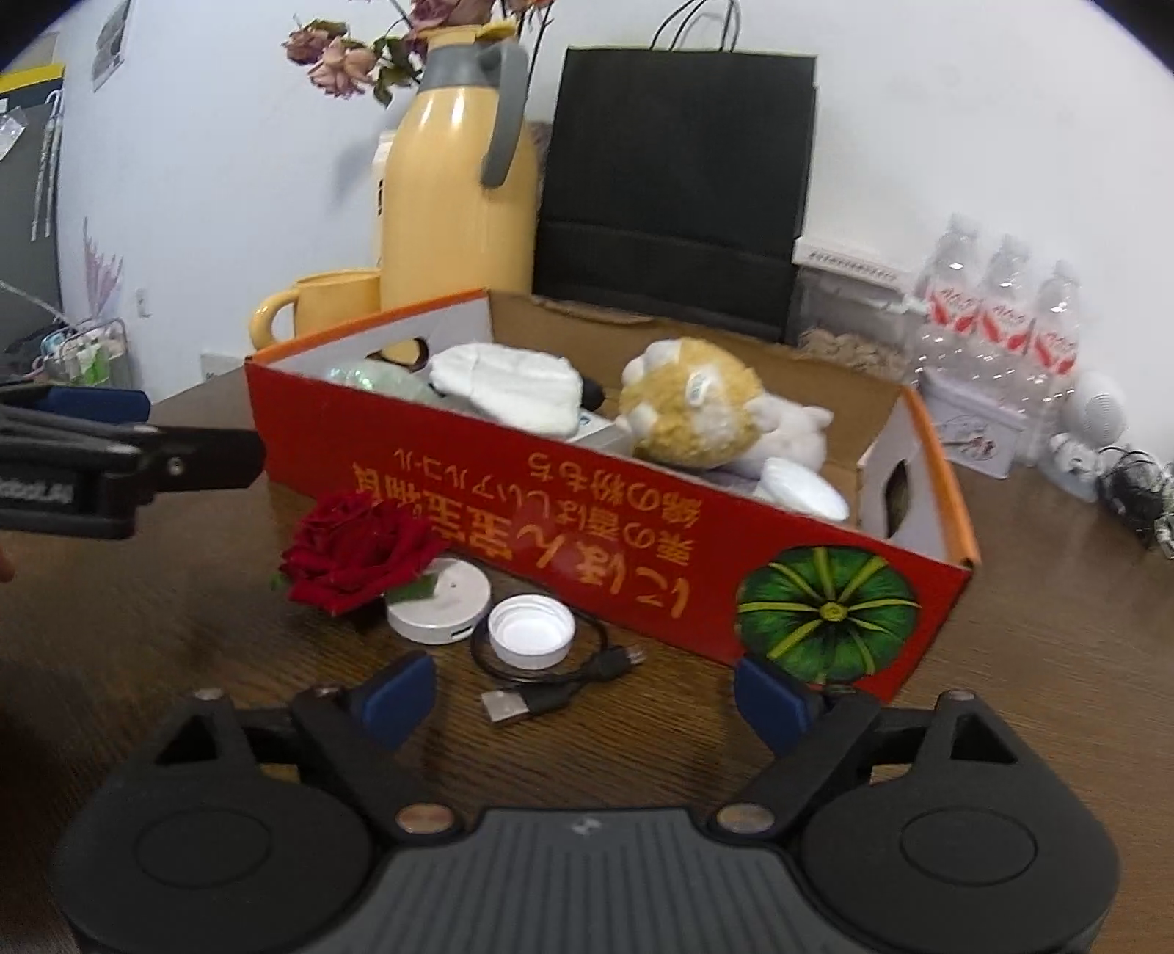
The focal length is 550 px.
Ranked by vertical place in the image, with rank 1 nearest the top edge, which of the white bottle cap @ 532,630 or the yellow mug has the higher-numbered rank?
A) the white bottle cap
B) the yellow mug
Answer: A
Which direction, right or left, should a viewer glance to move from the white bottle cap @ 532,630 over to the yellow mug in this picture?
A) left
B) right
Answer: A
Moving straight at a fixed speed, which of the white bottle cap @ 532,630 or the yellow mug would take the camera fewer seconds to touch?
A) the white bottle cap
B) the yellow mug
Answer: A
If a strip of tape covers one side edge of the picture far enough to hide the white bottle cap @ 532,630 but not the yellow mug, which edge is it on: left or right?
A) left
B) right
Answer: B
